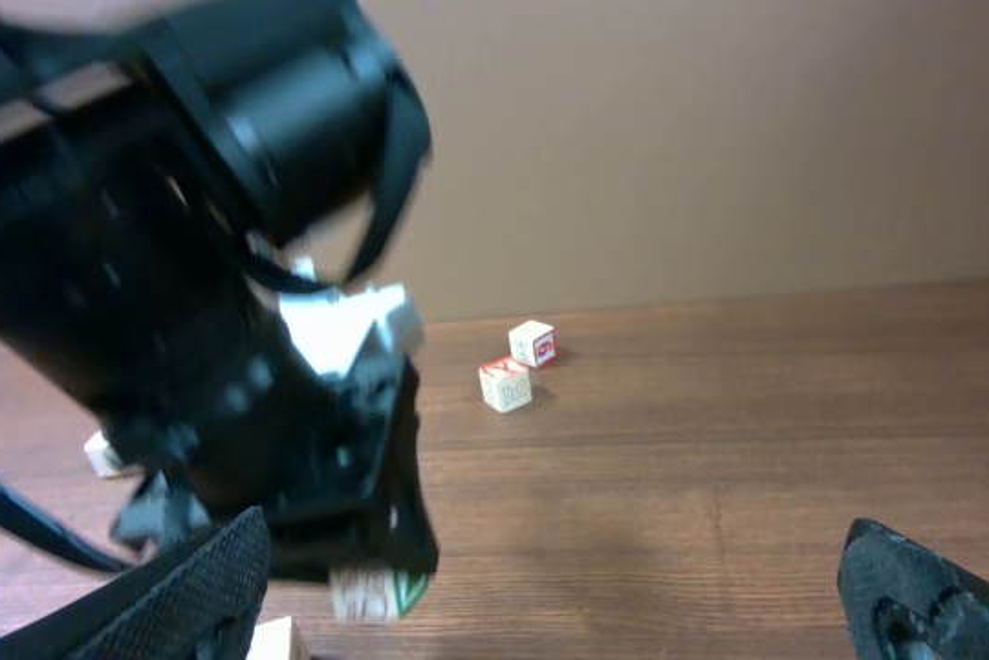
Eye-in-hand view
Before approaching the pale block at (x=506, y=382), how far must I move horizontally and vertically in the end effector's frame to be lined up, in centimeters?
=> left by 4.0 cm; down by 16.1 cm
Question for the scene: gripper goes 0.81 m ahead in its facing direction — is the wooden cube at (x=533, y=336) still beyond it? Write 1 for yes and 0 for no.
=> 0
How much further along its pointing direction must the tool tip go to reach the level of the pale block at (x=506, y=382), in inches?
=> around 13.2 in
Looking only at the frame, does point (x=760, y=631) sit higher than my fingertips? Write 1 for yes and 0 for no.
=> 0
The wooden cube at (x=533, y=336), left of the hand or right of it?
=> left
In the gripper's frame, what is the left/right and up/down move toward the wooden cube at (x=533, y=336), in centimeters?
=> left by 2.1 cm; down by 15.2 cm
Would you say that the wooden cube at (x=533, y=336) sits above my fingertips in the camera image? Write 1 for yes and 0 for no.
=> 1
